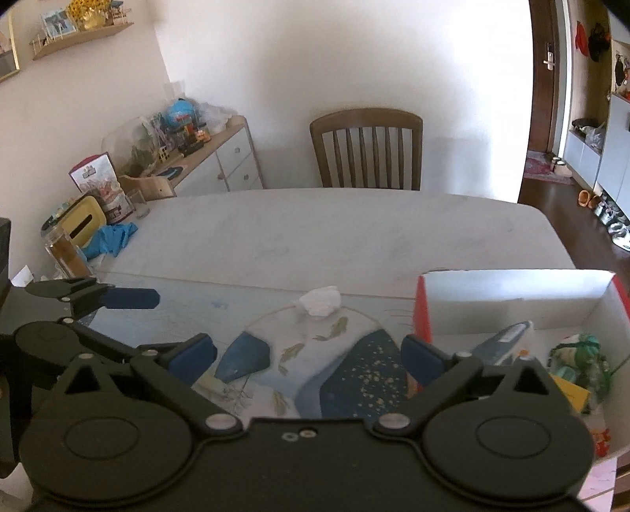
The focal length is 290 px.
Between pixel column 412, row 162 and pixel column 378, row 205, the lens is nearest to pixel column 378, row 205.
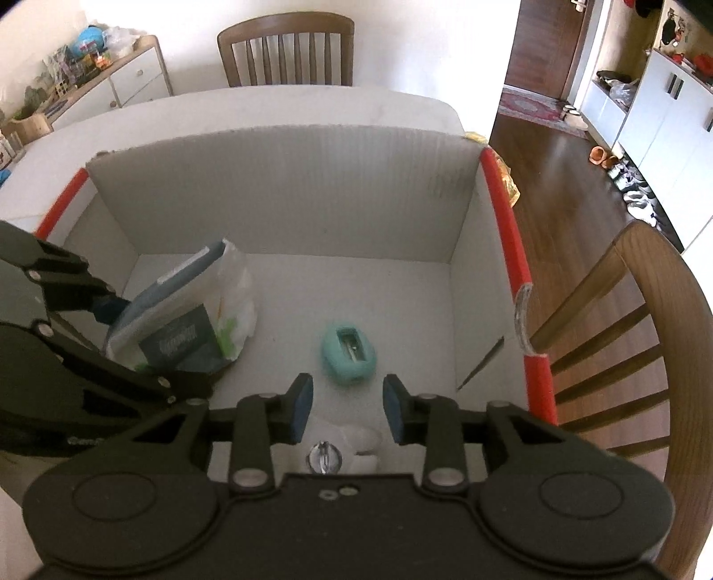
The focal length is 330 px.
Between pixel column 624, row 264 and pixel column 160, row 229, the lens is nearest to pixel column 160, row 229.
